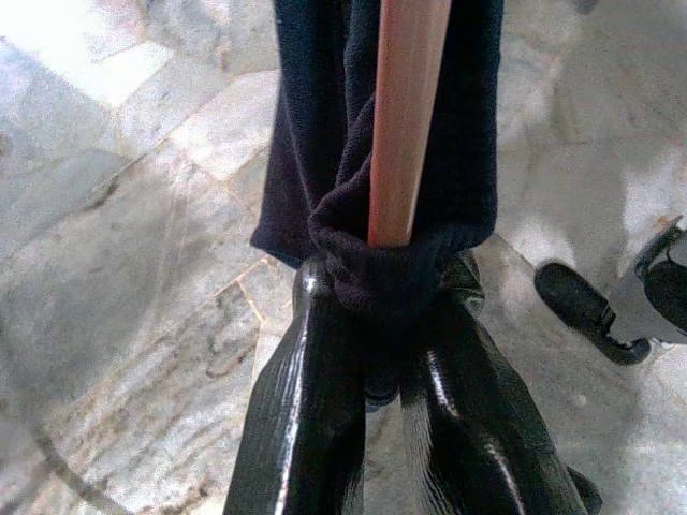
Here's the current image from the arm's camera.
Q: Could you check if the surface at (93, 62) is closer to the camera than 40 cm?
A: no
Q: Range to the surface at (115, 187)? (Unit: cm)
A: 84 cm
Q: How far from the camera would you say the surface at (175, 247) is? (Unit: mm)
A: 802 mm
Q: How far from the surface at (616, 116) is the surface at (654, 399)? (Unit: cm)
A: 48 cm
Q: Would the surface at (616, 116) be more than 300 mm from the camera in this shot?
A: yes
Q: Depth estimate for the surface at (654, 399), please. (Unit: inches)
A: 26 in
